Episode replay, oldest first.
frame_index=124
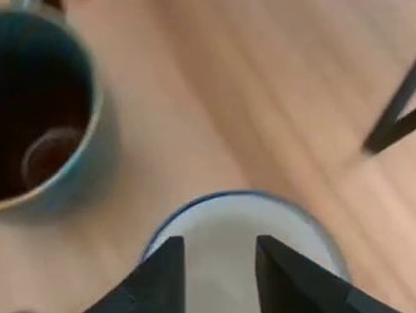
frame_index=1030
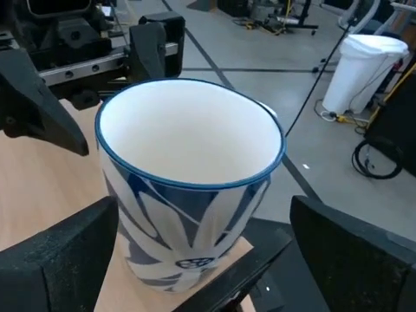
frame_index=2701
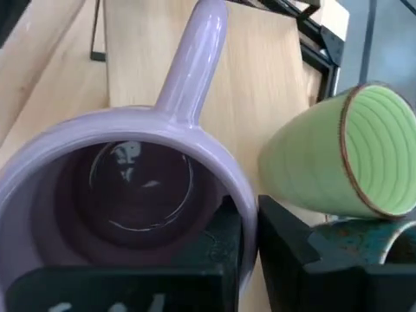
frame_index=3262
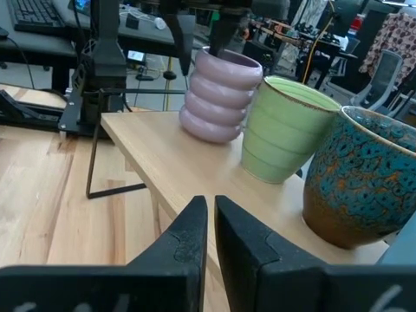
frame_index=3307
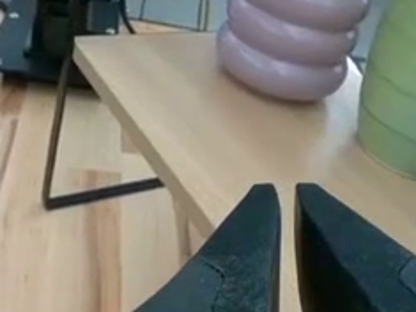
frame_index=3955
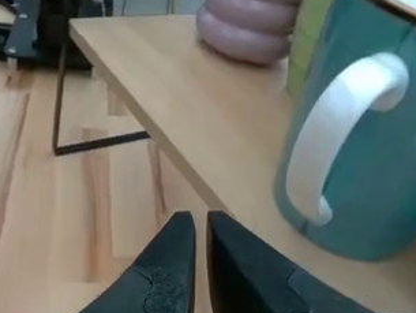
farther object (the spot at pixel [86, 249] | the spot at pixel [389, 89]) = spot at pixel [86, 249]
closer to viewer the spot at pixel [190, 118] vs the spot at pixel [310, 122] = spot at pixel [310, 122]
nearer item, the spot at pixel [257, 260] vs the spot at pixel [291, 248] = spot at pixel [257, 260]
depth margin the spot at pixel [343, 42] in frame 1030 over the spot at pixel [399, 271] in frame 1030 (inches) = 86
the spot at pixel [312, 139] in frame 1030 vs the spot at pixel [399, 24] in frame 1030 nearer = spot at pixel [312, 139] in frame 1030
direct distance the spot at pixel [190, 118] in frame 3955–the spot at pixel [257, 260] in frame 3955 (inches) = 8
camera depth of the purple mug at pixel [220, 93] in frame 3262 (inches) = 13
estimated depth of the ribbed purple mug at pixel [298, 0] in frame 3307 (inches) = 13
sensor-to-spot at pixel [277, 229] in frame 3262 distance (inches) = 11
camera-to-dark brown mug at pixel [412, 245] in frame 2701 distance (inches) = 7
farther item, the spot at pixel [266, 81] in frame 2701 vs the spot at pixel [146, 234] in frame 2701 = spot at pixel [266, 81] in frame 2701
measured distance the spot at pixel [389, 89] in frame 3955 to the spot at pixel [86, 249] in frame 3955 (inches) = 11
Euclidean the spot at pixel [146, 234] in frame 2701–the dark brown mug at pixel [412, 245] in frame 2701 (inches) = 7
